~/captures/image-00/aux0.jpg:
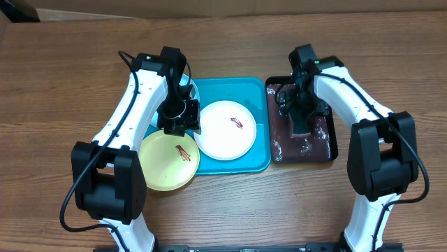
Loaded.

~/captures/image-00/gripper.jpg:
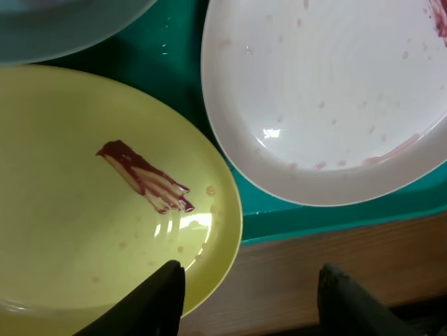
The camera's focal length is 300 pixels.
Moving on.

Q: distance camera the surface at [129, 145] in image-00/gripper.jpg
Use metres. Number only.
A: 0.162
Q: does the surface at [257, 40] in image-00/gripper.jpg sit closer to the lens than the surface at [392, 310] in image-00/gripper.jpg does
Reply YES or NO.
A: YES
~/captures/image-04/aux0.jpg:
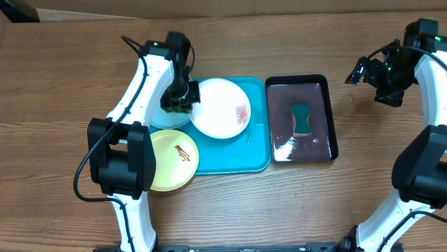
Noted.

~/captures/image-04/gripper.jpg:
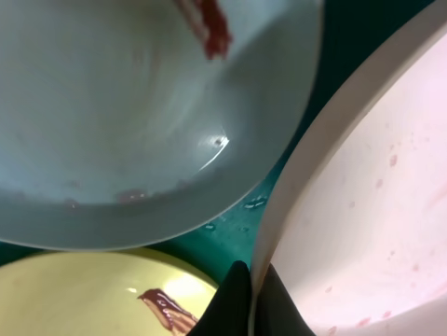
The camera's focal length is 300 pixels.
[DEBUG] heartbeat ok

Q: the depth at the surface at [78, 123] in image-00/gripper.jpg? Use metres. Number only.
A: 0.152
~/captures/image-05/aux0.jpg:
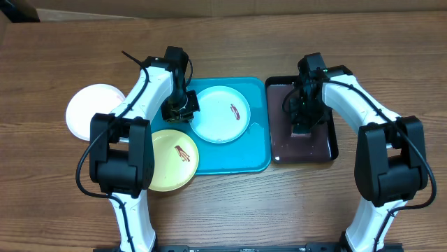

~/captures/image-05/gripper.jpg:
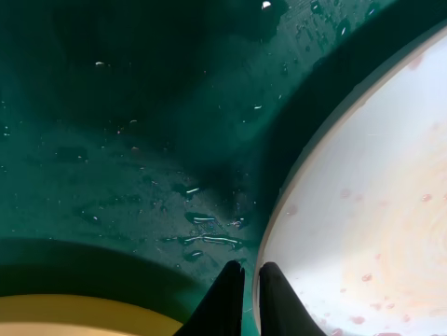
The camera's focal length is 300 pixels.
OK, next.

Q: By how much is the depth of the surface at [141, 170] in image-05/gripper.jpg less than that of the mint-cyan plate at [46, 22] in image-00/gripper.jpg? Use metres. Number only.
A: 0.029
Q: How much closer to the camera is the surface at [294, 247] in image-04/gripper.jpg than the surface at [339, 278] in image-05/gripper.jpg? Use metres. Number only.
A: 0.025
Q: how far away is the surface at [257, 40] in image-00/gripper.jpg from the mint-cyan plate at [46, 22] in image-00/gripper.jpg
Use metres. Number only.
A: 0.088
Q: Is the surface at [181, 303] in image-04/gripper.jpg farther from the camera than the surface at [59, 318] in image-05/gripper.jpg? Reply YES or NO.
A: YES
